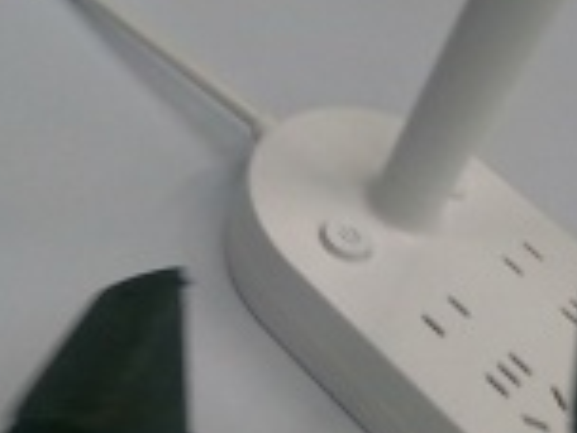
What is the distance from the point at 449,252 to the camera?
25.4 centimetres

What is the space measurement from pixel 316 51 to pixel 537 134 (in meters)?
0.11

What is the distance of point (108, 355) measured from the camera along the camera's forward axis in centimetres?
7.9

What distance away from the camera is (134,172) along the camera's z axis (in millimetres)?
282

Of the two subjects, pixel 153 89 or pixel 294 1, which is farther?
pixel 294 1

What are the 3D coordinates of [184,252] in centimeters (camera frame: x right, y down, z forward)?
(-3.3, 1.2, 26.3)

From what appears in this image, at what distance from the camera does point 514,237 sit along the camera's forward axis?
270 mm

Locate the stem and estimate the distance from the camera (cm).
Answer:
(491,32), 21.0 cm

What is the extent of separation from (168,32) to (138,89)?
4.3 centimetres

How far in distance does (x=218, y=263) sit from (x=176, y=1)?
0.486ft

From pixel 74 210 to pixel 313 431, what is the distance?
10.2 cm

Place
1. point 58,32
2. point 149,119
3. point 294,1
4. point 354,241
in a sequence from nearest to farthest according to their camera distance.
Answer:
point 354,241 < point 149,119 < point 58,32 < point 294,1

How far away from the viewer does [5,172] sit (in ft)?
0.87

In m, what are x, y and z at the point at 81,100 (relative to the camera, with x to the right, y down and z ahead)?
(-0.074, -0.041, 0.300)

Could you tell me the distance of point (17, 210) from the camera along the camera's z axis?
25.6 cm

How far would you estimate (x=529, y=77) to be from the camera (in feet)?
1.35

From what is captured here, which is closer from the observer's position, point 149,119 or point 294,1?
point 149,119

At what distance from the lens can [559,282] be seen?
26.0cm
